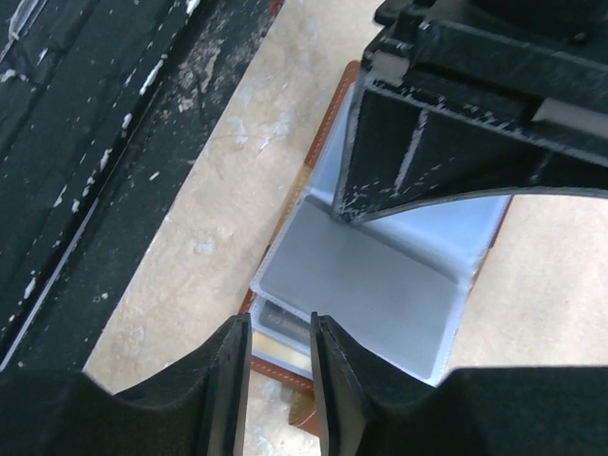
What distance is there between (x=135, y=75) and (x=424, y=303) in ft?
0.571

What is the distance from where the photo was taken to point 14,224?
0.598 ft

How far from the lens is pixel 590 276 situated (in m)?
0.225

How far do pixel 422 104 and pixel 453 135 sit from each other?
2.2 cm

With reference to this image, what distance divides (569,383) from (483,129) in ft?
0.378

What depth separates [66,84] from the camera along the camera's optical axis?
18.7 centimetres

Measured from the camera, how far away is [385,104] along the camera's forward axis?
0.136m

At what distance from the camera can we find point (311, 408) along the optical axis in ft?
0.658

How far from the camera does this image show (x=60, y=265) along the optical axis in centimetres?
20.2

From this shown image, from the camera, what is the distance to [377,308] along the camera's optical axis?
19.2 centimetres

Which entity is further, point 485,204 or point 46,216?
point 485,204

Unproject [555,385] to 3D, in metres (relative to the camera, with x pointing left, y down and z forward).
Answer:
(-0.021, 0.013, 0.034)

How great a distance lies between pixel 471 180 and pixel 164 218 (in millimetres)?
135

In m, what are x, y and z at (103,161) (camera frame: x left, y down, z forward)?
(0.095, -0.031, 0.190)

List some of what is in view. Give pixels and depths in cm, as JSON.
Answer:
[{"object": "dark credit card", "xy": [287, 321], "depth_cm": 19.5}]

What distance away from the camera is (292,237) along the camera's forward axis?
189mm

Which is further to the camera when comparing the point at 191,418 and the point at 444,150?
the point at 444,150

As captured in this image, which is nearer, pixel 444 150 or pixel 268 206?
pixel 444 150
